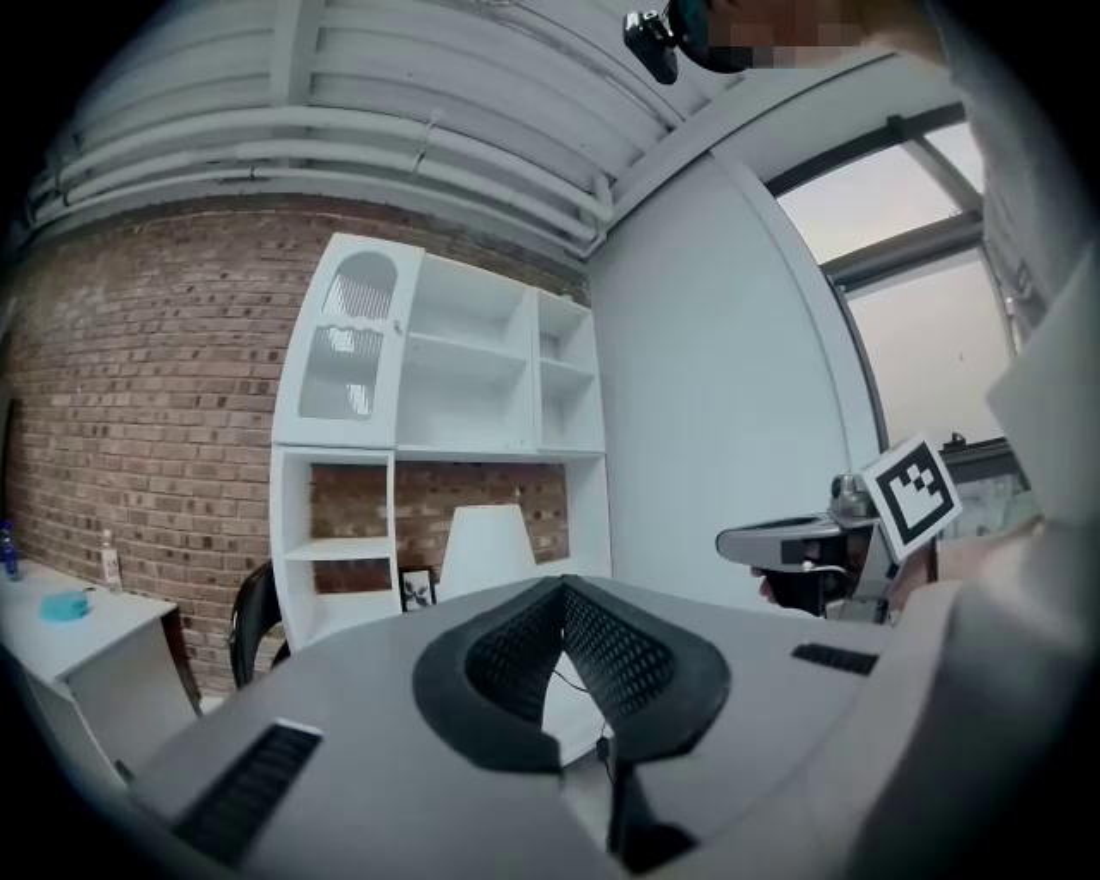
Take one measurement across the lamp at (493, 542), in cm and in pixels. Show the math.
Actual span ≈ 17.3 cm
Edges: (446, 555), (526, 534)
Span in the image = sqrt((526 - 446)^2 + (555 - 534)^2) = 83 px
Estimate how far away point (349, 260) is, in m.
0.541
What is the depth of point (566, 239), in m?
1.282
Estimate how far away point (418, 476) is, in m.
0.860
